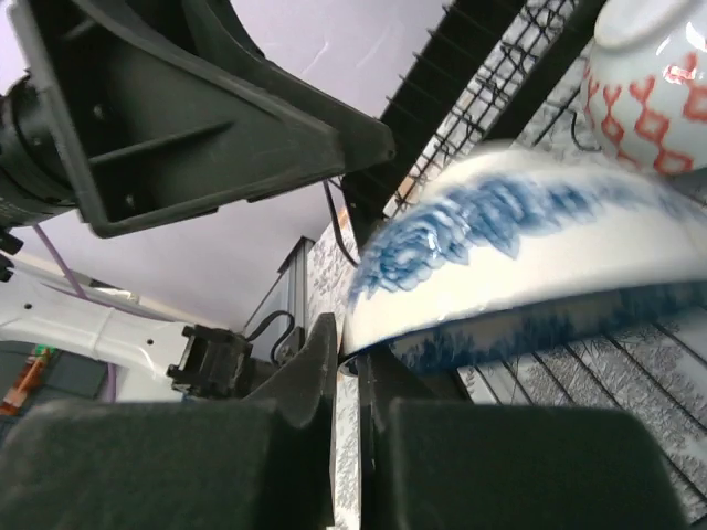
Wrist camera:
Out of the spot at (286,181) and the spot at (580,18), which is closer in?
The spot at (286,181)
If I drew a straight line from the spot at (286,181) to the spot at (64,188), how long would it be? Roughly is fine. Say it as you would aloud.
Twelve centimetres
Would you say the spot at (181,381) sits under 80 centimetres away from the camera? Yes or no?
Yes
